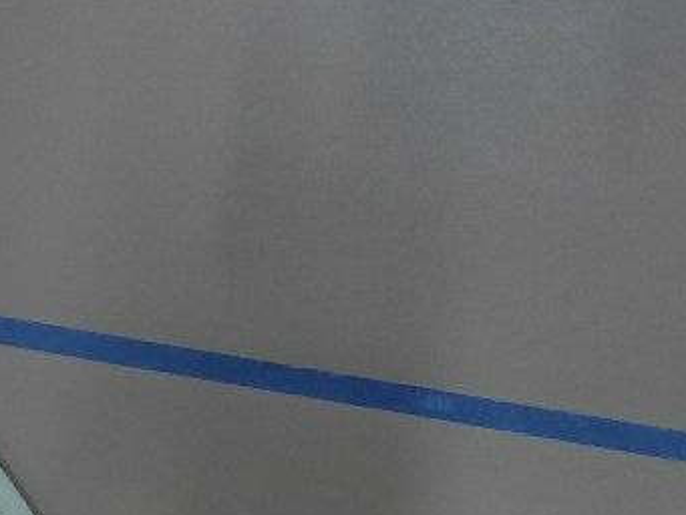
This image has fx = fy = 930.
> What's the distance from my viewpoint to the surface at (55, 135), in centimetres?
33.6 cm
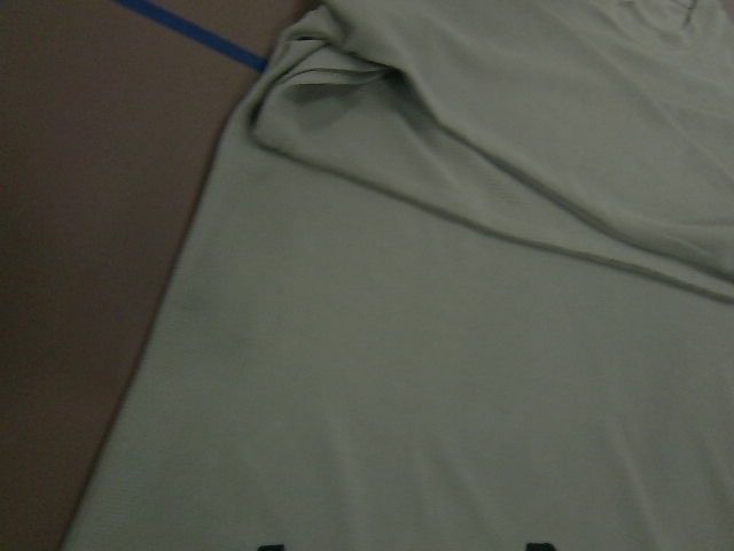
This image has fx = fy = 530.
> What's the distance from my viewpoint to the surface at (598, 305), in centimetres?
37.0 cm
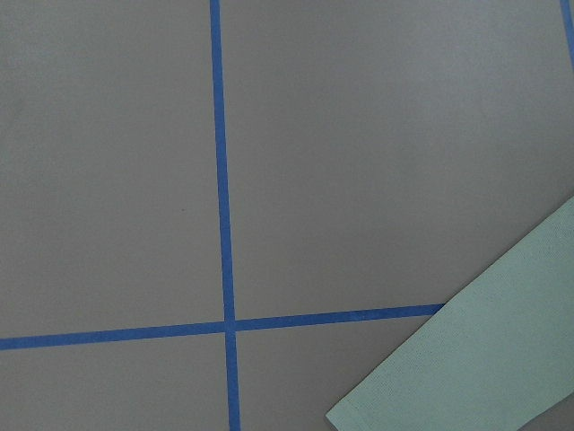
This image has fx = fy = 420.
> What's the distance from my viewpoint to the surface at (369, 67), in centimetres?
44.8 cm
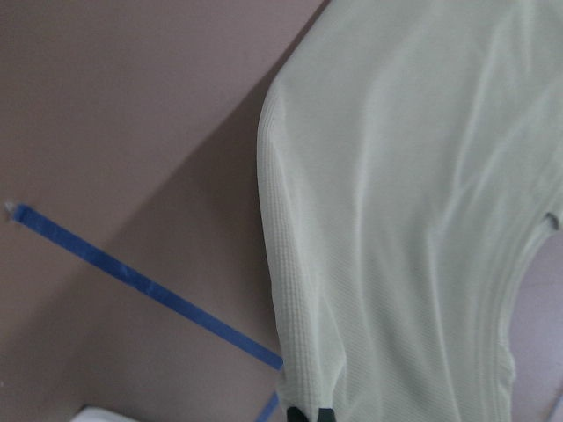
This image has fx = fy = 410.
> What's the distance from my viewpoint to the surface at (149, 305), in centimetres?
26.7 cm
